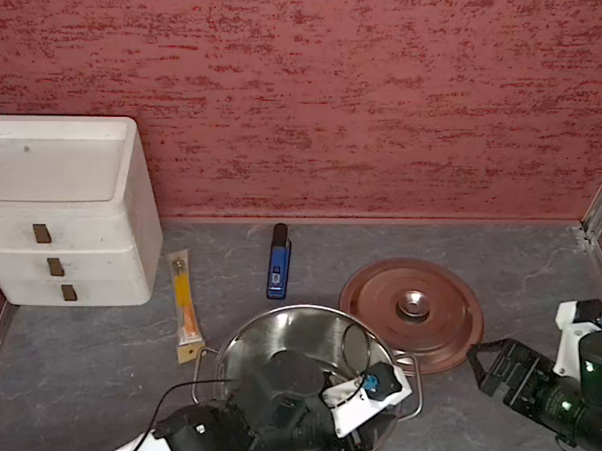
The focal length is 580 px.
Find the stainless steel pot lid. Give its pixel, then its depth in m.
(427, 309), 1.068 m
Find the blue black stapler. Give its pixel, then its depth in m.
(281, 246), 1.133 m
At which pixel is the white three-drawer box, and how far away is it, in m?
(56, 209), 0.914 m
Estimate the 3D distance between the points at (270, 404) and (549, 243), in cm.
89.0
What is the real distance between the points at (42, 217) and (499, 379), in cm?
70.9
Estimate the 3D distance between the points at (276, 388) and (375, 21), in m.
0.665
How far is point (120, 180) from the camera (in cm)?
93.4
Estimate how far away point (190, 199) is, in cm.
123.1
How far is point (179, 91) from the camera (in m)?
1.027
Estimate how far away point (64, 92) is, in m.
1.033
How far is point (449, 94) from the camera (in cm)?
103.2
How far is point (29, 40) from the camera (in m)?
0.960
